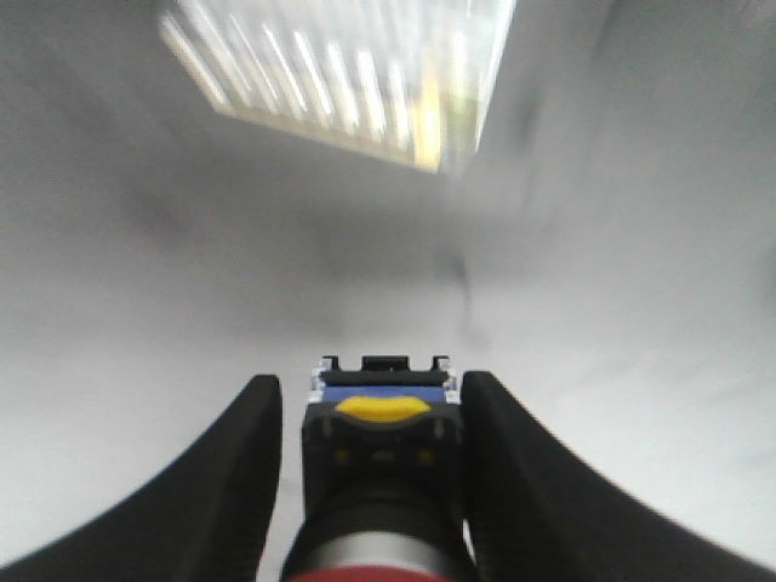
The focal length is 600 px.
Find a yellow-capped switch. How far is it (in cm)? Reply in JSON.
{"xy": [394, 409], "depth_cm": 10.0}
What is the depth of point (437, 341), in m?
0.211
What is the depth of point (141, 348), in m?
0.212
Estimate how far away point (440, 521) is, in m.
0.070
